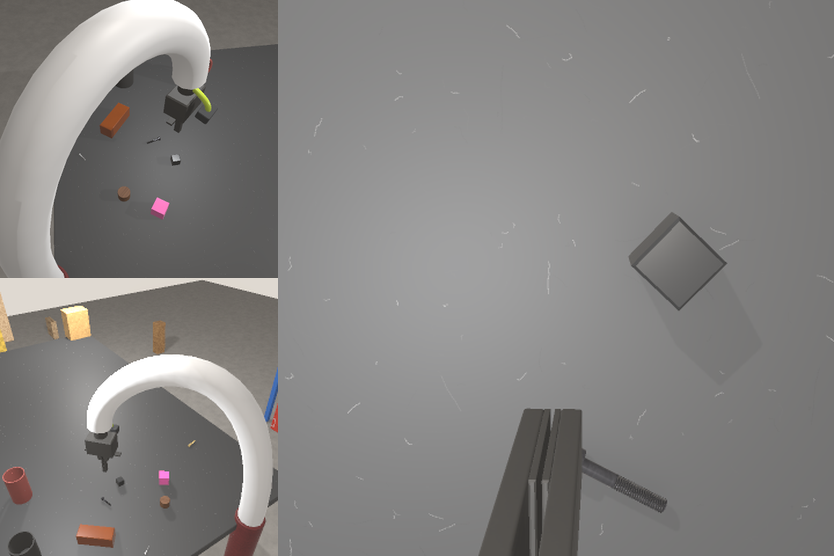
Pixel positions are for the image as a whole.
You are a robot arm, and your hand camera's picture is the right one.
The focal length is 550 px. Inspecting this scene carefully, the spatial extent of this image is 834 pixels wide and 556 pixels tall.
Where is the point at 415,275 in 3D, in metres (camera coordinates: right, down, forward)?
(-0.054, -0.001, 0.216)

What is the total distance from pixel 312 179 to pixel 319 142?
0.014 metres

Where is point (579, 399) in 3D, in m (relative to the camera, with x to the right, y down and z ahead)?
(0.010, 0.048, 0.221)

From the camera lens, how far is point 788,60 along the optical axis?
0.190 m

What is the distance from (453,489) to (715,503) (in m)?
0.109

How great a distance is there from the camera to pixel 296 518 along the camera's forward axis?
0.792 ft

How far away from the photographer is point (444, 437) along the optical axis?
0.750 ft

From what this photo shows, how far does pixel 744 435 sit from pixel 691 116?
0.126 m

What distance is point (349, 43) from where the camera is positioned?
20.2cm

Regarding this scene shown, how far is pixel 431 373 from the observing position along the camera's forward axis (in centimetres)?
22.4

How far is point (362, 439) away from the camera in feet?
0.760

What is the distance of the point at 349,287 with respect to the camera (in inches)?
8.64

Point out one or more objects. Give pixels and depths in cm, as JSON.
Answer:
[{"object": "block", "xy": [676, 261], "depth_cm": 18.4}, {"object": "bolt", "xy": [622, 484], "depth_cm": 21.8}]

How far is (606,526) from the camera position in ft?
0.756
